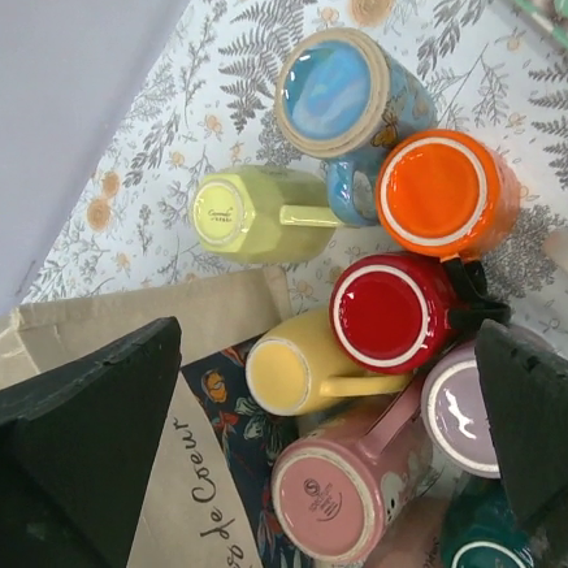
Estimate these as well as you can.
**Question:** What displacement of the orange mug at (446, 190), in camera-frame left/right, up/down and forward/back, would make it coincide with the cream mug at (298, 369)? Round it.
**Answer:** 10 centimeters left, 12 centimeters down, 3 centimeters forward

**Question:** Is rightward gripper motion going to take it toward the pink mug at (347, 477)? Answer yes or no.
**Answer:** yes

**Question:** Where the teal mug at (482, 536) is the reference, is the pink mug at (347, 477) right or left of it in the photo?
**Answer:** left

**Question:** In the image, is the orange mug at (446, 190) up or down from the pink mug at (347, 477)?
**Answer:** up

